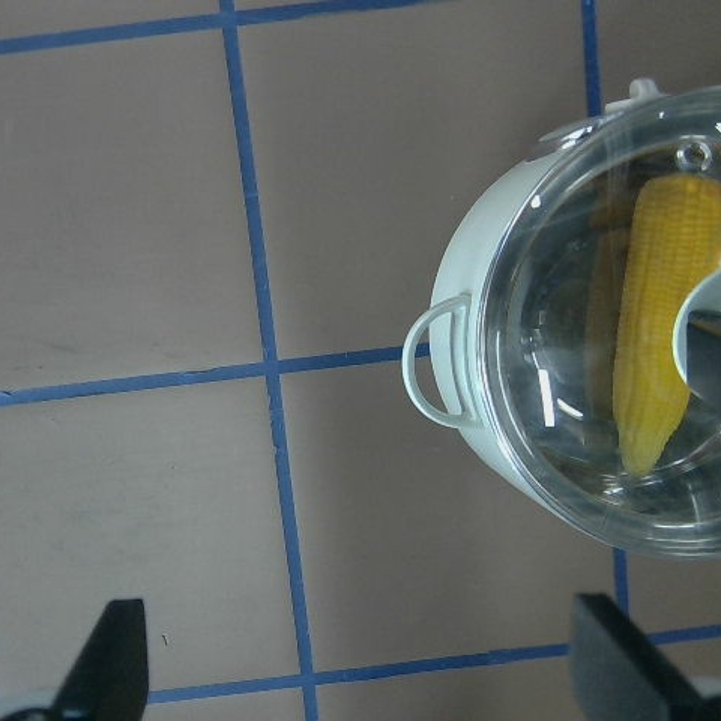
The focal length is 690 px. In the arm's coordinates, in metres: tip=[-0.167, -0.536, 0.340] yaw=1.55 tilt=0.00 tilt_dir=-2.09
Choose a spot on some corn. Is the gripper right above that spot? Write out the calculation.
Corn: at (679, 224)
Spot straight below the gripper: (317, 393)
Gap right in the picture ≈ 0.204 m
Gap up in the picture ≈ 0.109 m
Picture right, in the arm's axes = (cos(yaw), sin(yaw)) = (cos(1.55), sin(1.55)) = (0.021, 1.000)
Picture up, in the arm's axes = (-sin(yaw), cos(yaw)) = (-1.000, 0.021)
Move = gap right × picture right + gap up × picture up = 0.204 × (0.021, 1.000) + 0.109 × (-1.000, 0.021) = (-0.105, 0.206) m
Target = tip + move = (-0.167, -0.536) + (-0.105, 0.206) = (-0.272, -0.330) m
Length of the move = √((-0.105)² + 0.206²) = 0.231 m
Lined up (within 0.02 m)? 0.231 ≥ 0.02, so no
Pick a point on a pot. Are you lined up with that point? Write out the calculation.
Pot: at (706, 503)
Spot straight below the gripper: (317, 393)
Gap right in the picture ≈ 0.219 m
Gap up in the picture ≈ -0.049 m
Picture right, in the arm's axes = (cos(yaw), sin(yaw)) = (cos(1.55), sin(1.55)) = (0.021, 1.000)
Picture up, in the arm's axes = (-sin(yaw), cos(yaw)) = (-1.000, 0.021)
Move = gap right × picture right + gap up × picture up = 0.219 × (0.021, 1.000) + (-0.049) × (-1.000, 0.021) = (0.054, 0.218) m
Target = tip + move = (-0.167, -0.536) + (0.054, 0.218) = (-0.113, -0.318) m
Length of the move = √(0.054² + 0.218²) = 0.225 m
Lined up (within 0.02 m)? 0.225 ≥ 0.02, so no
